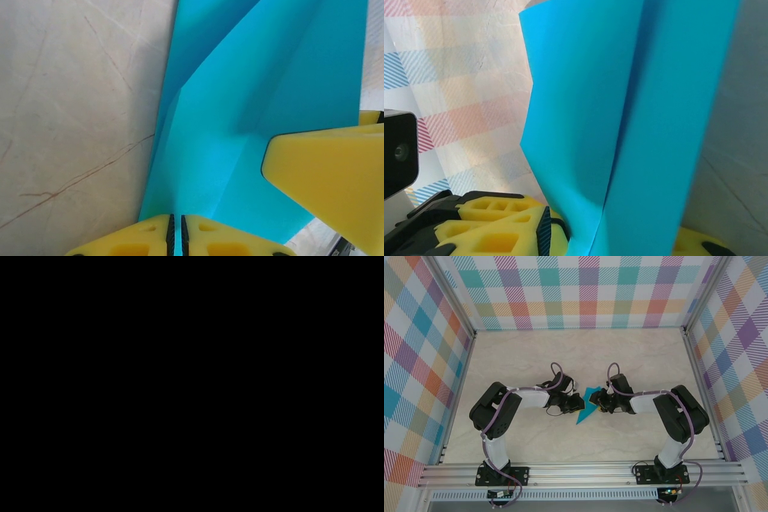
In the gripper's camera frame, the direction toward the paper @ (243,106) is up.
Measured against the claw, the paper @ (243,106) lies right.
The paper @ (243,106) has a depth from the camera of 10.1 cm.
